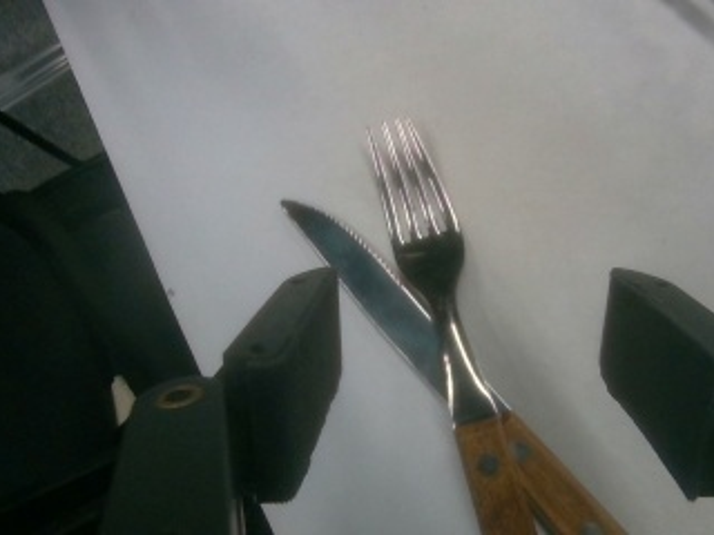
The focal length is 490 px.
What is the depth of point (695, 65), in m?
0.173
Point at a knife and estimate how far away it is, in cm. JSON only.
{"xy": [572, 511], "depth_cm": 13.0}
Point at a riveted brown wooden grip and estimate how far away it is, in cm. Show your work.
Pixel: (503, 509)
Opposite edges: (472, 488), (516, 473)
Apparent size = sqrt((516 - 472)^2 + (488 - 473)^2) = 46 px
Physical size ≈ 1.3 cm
Depth = focal length * physical size / apparent size = 490 * 1.3 / 46 = 13.8 cm
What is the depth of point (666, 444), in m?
0.080
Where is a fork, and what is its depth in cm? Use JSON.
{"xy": [427, 239], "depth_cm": 16.7}
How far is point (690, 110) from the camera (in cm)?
16.9
